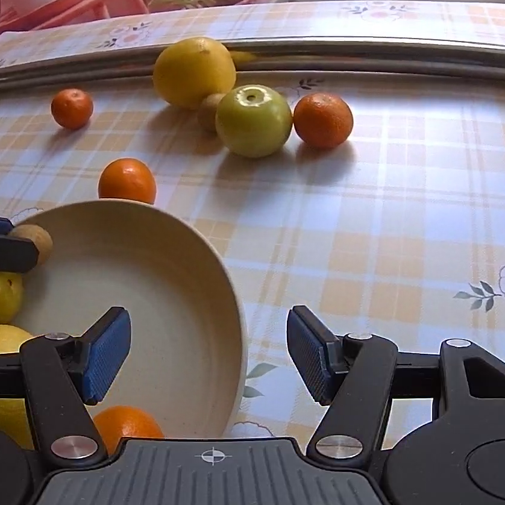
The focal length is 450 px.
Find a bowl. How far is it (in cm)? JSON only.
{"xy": [119, 252], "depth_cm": 25.2}
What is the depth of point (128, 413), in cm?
16.2
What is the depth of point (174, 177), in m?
0.299
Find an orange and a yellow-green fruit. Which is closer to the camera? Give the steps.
Orange: pixel (320, 116), depth ≈ 26.2 cm
Yellow-green fruit: pixel (193, 70), depth ≈ 30.9 cm
Comparison: 26.2 < 30.9
Closer: orange
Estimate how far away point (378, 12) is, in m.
0.394
